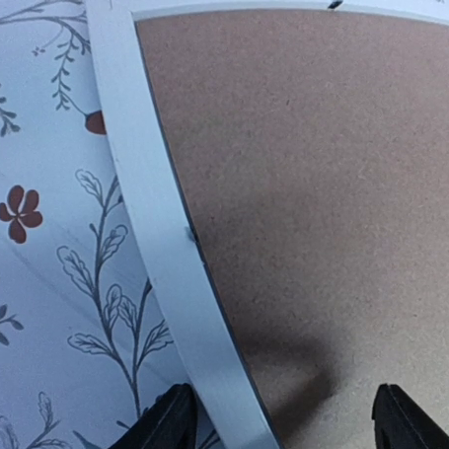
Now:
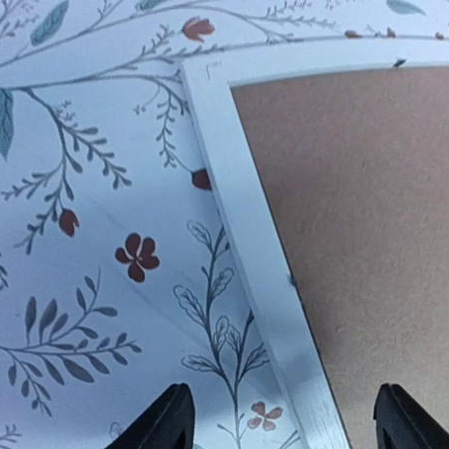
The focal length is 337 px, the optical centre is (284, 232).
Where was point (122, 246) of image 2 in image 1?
[4, 201]
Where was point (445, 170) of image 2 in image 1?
[388, 118]
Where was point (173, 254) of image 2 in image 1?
[58, 209]
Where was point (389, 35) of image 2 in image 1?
out of view
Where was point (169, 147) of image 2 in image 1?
[64, 88]
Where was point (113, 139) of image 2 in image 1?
[7, 83]
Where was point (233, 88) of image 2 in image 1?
[138, 21]
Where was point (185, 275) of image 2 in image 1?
[70, 234]
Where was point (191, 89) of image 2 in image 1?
[90, 20]
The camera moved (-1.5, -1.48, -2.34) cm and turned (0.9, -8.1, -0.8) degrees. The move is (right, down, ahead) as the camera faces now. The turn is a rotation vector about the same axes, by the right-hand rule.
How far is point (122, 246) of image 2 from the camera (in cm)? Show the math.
In image 1: (4, 201)
Lens distortion: too large to triangulate
Depth by eye ≈ 11.5 cm
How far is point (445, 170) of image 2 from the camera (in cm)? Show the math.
In image 1: (388, 118)
Lens distortion: too large to triangulate
Depth by eye ≈ 14.5 cm
